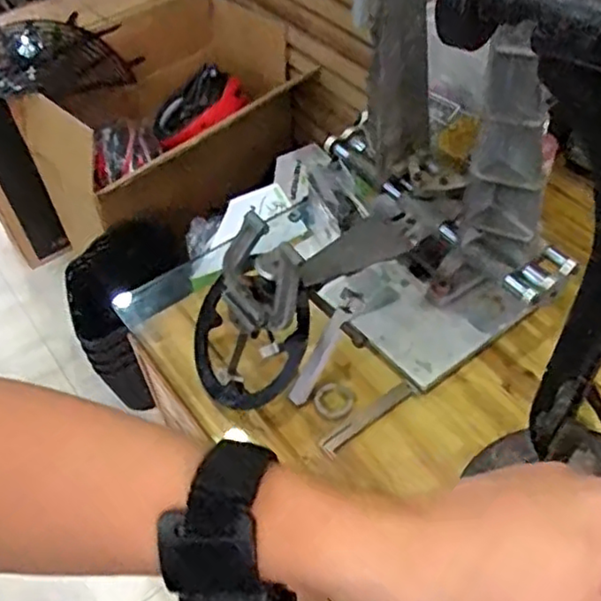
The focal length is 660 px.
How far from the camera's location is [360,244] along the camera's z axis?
816 millimetres

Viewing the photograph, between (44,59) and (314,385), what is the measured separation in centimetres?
141.5

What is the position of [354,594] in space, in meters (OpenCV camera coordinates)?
(0.019, 0.102, 0.229)

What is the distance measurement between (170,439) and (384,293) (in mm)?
628

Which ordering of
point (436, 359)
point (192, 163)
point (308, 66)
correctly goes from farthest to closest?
point (308, 66) > point (192, 163) > point (436, 359)

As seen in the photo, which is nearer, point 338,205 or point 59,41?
point 338,205

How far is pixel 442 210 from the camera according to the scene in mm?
829

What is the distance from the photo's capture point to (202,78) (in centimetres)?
181.0

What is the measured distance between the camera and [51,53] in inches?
71.40

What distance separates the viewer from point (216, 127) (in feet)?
5.633

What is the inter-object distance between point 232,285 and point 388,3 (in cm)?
35.3

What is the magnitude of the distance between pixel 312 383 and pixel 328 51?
136.8 cm

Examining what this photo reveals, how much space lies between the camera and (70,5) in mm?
1941

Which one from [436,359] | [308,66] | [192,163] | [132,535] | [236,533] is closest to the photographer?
[236,533]

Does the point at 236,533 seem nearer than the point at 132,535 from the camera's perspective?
Yes

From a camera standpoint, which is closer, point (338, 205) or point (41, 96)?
point (338, 205)

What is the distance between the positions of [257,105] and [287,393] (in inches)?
45.66

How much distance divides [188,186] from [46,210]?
1.958 ft

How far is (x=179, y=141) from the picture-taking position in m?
1.742

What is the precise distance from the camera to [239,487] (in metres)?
0.236

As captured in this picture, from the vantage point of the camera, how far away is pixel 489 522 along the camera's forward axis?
0.761ft

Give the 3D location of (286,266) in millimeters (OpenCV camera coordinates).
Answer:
(-14, -35, 674)

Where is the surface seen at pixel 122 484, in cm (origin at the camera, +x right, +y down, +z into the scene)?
(-7.3, 7.5, 27.0)
